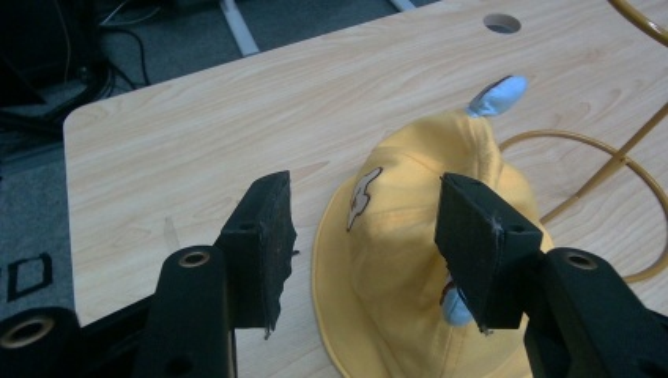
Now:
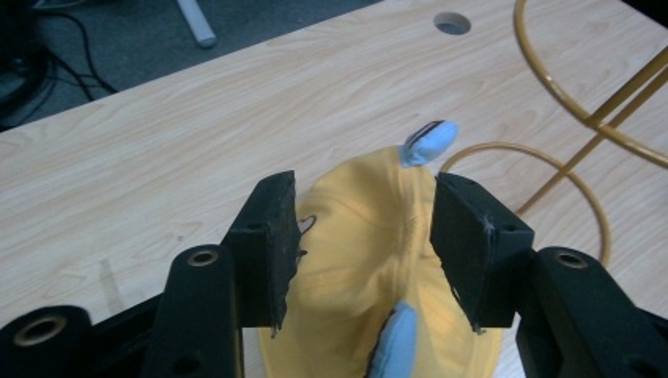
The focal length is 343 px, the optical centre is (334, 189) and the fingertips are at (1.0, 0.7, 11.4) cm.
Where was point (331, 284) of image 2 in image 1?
[403, 219]
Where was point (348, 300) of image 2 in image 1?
[421, 230]
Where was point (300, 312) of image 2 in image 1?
[369, 247]
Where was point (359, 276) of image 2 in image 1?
[432, 212]
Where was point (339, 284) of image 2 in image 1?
[411, 219]
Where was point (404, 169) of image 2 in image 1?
[474, 118]
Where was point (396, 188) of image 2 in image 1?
[467, 134]
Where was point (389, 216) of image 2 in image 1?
[460, 162]
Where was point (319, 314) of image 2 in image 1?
[392, 245]
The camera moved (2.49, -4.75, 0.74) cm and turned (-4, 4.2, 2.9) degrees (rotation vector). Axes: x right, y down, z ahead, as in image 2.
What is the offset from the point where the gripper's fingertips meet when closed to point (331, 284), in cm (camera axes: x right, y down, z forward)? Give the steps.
Same point in image 1: (403, 219)
Lens distortion: small
Without the rotation = (403, 219) rotated by (4, -4.2, -2.9) degrees = (378, 192)
Parallax in y = 192 - 284 = -92 px
Pixels from centre = 192 - 189 = 3 px
Depth = (focal length · move down - pixels from centre · move ahead) / parallax = (343 · (-4.75) - 3 · 0.74) / (-92) = (-1629.25 - 2.22) / (-92) = -1631.47 / (-92) = 17.7 cm
Right of the camera = (x - centre x) · depth / focal length = (331 - 334) · 17.7 / 343 = -0.2 cm
Down from the camera = (y - centre y) · depth / focal length = (284 - 189) · 17.7 / 343 = 4.9 cm
Offset = (right, down, depth) - fingertips = (-0.2, 4.9, 17.7) - (1.0, 0.7, 11.4) = (-1.2, 4.2, 6.3) cm
Is that point where the fingertips would close? no
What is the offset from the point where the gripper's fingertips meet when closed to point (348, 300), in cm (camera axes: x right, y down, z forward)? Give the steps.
Same point in image 1: (421, 230)
Lens distortion: small
Without the rotation = (421, 230) rotated by (4, -4.2, -2.9) degrees = (396, 202)
Parallax in y = 202 - 300 = -98 px
Pixels from centre = 202 - 189 = 13 px
Depth = (focal length · move down - pixels from centre · move ahead) / parallax = (343 · (-4.75) - 13 · 0.74) / (-98) = (-1629.25 - 9.62) / (-98) = -1638.87 / (-98) = 16.7 cm
Right of the camera = (x - centre x) · depth / focal length = (348 - 334) · 16.7 / 343 = 0.7 cm
Down from the camera = (y - centre y) · depth / focal length = (300 - 189) · 16.7 / 343 = 5.4 cm
Offset = (right, down, depth) - fingertips = (0.7, 5.4, 16.7) - (1.0, 0.7, 11.4) = (-0.3, 4.7, 5.3) cm
Is that point where the fingertips would close? no
